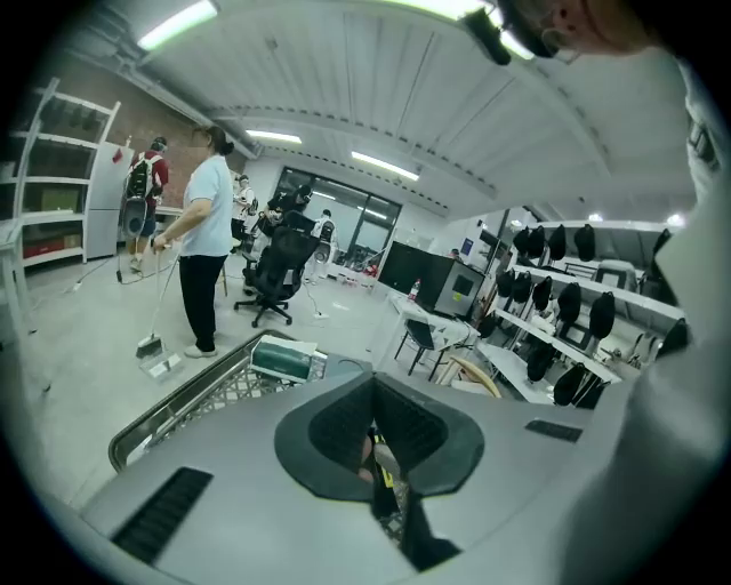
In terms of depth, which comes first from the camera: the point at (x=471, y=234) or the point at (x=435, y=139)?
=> the point at (x=435, y=139)
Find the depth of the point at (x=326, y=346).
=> approximately 1.69m
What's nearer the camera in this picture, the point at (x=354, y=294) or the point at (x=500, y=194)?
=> the point at (x=500, y=194)
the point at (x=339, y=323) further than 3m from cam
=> no
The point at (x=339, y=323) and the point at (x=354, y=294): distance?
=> approximately 1.54m
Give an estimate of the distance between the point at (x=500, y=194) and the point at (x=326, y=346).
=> approximately 3.61m
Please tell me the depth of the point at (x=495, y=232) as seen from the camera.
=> approximately 4.36m
